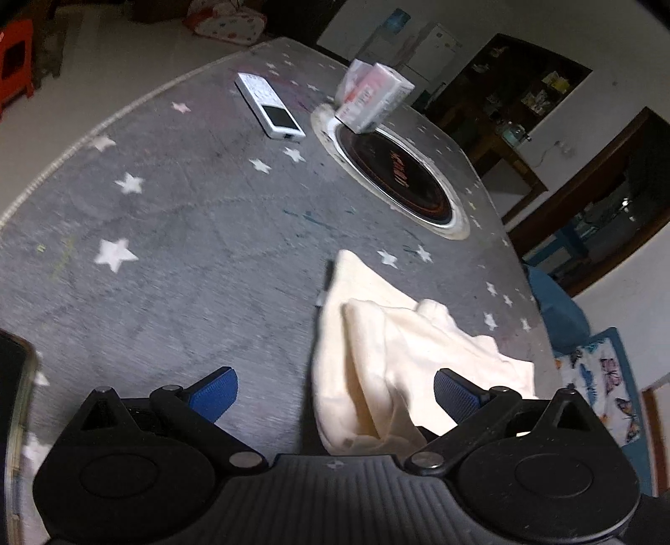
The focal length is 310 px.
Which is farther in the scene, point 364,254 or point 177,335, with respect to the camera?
point 364,254

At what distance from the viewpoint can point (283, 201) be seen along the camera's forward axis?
258 mm

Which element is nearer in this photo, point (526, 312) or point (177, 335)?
point (177, 335)

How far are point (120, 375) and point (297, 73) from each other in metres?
0.610

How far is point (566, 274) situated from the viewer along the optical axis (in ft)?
9.311

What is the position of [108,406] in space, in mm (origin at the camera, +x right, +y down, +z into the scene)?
(-71, 35, 73)

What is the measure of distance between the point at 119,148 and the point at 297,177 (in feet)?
0.565

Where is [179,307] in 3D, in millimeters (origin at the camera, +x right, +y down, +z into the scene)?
(-89, 7, 160)

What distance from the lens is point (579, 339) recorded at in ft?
4.090

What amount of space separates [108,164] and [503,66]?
15.127 feet

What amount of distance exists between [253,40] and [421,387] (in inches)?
136.57

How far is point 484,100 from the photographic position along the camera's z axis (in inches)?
122.92

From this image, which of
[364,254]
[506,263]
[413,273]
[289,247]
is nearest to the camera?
[289,247]

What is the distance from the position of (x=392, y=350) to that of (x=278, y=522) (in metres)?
0.167

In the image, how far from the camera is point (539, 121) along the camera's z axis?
216.9 centimetres

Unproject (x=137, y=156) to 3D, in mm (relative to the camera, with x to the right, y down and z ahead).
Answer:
(-161, -111, 194)

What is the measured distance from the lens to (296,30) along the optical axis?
3.095m

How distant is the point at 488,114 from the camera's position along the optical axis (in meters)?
3.040

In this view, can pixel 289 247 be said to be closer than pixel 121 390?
No

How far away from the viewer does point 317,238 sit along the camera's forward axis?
0.834 ft

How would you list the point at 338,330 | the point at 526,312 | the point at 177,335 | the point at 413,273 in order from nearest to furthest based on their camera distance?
the point at 177,335
the point at 338,330
the point at 413,273
the point at 526,312

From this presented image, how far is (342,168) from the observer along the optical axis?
0.352 metres

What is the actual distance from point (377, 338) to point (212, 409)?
0.378ft
